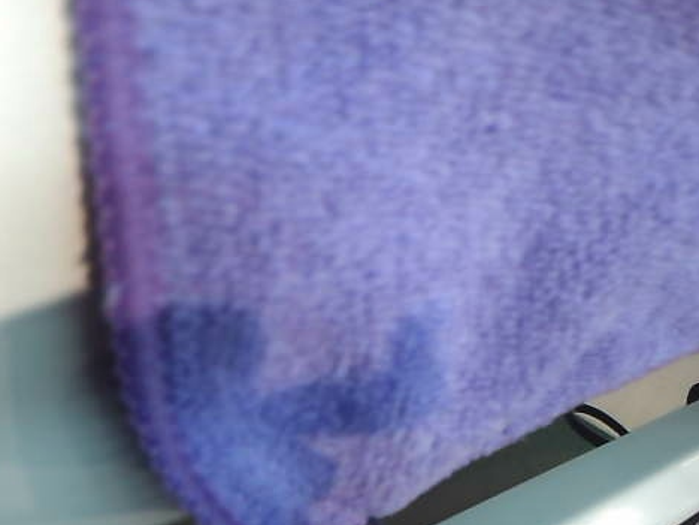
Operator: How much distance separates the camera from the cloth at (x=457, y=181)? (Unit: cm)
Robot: 9.4 centimetres.
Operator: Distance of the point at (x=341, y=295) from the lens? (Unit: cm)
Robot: 8.8 centimetres.
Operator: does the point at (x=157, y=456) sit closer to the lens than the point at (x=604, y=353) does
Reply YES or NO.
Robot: YES.
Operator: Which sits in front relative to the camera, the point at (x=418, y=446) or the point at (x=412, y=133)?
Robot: The point at (x=412, y=133).
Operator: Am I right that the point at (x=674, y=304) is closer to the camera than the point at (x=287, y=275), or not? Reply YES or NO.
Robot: NO.
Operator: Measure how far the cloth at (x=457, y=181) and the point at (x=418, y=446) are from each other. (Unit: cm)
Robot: 4.4 centimetres.
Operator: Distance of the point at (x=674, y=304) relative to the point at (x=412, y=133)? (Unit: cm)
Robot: 9.1 centimetres.
